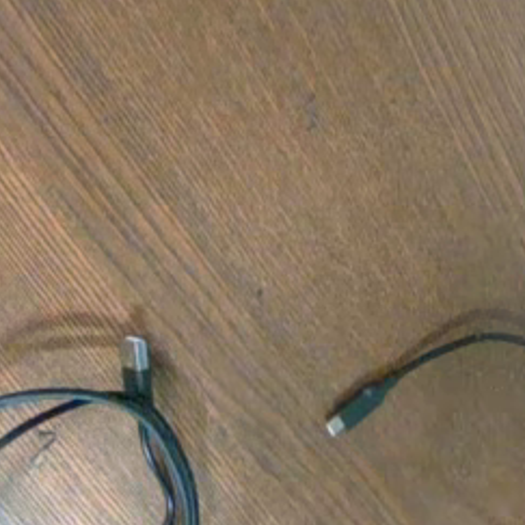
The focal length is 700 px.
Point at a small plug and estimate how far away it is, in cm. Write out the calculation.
Pixel: (366, 402)
Edges: (327, 431), (388, 383)
Apparent size = √((388 − 327)² + (431 − 383)²) = 78 px
Actual size ≈ 3.8 cm
Depth = focal length × actual size ÷ apparent size = 700 × 3.8 ÷ 78 = 34.1 cm
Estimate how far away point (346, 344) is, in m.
0.34
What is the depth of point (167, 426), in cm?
29.8
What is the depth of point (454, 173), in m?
0.36
